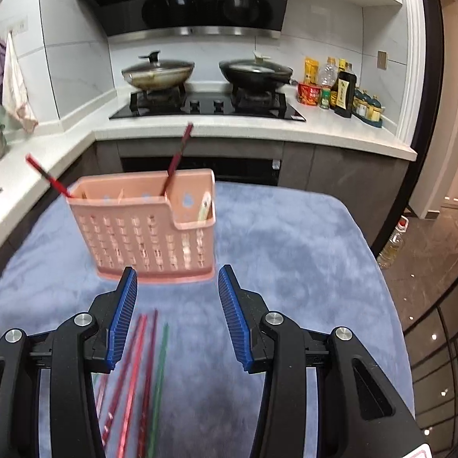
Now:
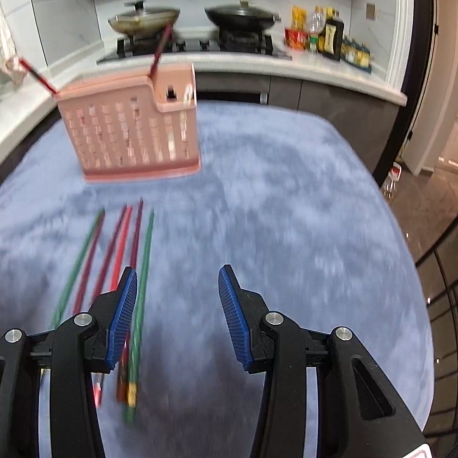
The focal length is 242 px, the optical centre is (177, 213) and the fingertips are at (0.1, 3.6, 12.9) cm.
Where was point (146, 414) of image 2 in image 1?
out of view
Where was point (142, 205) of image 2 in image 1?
[156, 316]
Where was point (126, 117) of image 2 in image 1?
[143, 231]
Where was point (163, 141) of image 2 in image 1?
[178, 253]
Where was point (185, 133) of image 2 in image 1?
[201, 247]
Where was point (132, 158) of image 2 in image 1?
[147, 266]
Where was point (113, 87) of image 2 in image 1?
[129, 203]
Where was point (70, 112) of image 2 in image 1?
[84, 218]
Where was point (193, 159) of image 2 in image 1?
[207, 268]
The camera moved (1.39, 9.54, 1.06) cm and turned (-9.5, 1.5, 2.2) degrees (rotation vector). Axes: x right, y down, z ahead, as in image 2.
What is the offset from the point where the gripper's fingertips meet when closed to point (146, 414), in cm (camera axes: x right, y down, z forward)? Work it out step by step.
In image 1: out of view, so can't triangulate
Estimated depth ≈ 15.1 cm
Right of the camera ≈ -2.6 cm
Down from the camera ≈ 17.0 cm
Offset = (right, down, depth) - fingertips = (-2.6, 17.0, 15.1) - (0.1, 3.6, 12.9) = (-2.7, 13.4, 2.2) cm
Would the fingertips close on that exact spot? no
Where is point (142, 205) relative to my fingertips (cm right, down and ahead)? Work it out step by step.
In image 1: (156, 316)
Lens distortion: too large to triangulate
Estimated depth ≈ 30.9 cm
Right of the camera = (x - centre x) · depth / focal length = (142 - 177) · 30.9 / 242 = -4.5 cm
Down from the camera = (y - centre y) · depth / focal length = (205 - 213) · 30.9 / 242 = -1.0 cm
Offset = (right, down, depth) - fingertips = (-4.5, -1.0, 30.9) - (0.1, 3.6, 12.9) = (-4.6, -4.6, 18.0) cm
Would the fingertips close on that exact spot? no
